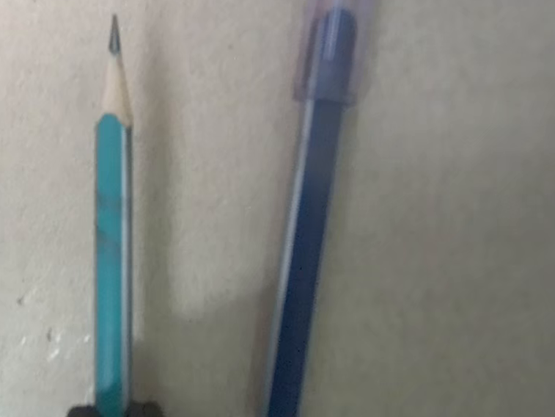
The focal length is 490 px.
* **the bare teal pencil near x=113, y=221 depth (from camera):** 10 cm
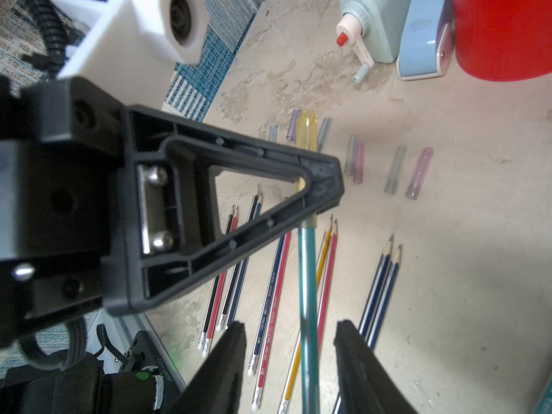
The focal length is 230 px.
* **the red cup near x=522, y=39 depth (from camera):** 17 cm
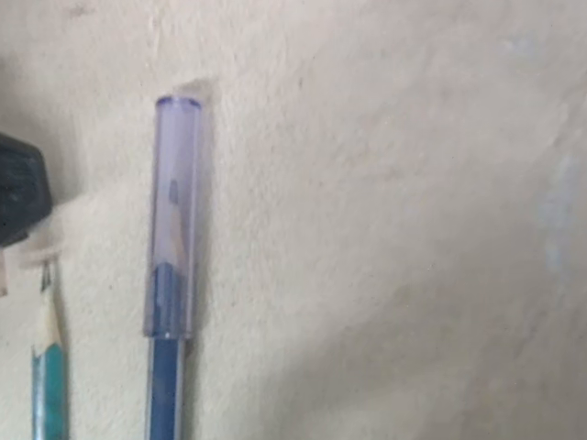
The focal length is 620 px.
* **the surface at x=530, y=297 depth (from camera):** 11 cm
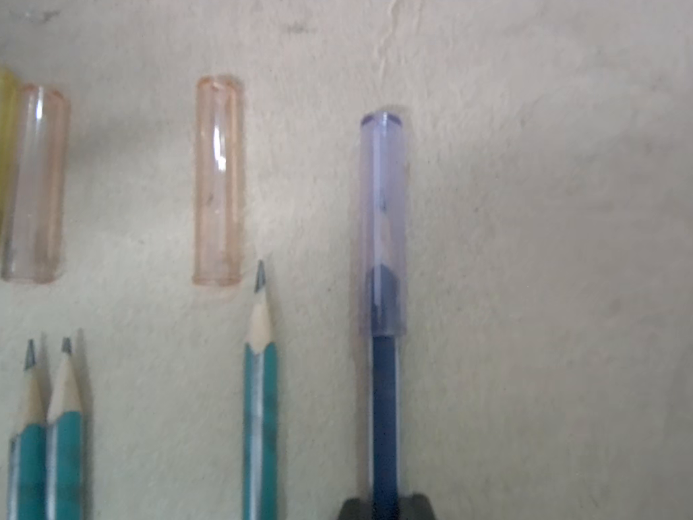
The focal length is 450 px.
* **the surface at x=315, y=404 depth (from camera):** 11 cm
